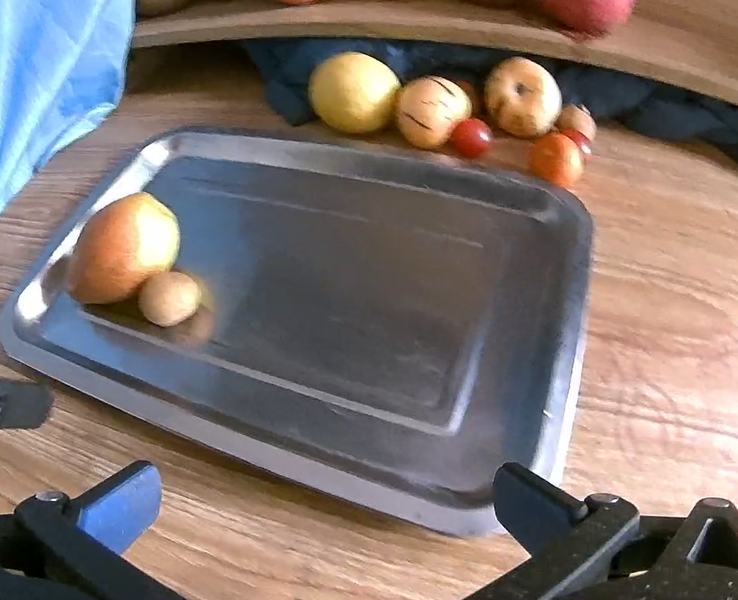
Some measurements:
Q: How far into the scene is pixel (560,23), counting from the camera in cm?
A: 30.0 cm from the camera.
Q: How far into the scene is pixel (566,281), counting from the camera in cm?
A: 24.0 cm from the camera.
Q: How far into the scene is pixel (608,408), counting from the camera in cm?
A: 20.5 cm from the camera.
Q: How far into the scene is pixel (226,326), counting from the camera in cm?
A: 24.5 cm from the camera.
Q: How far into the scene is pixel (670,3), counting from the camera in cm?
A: 30.5 cm from the camera.
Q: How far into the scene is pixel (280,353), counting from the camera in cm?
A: 23.3 cm from the camera.
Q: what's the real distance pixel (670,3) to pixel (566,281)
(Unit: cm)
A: The distance is about 27.7 cm.
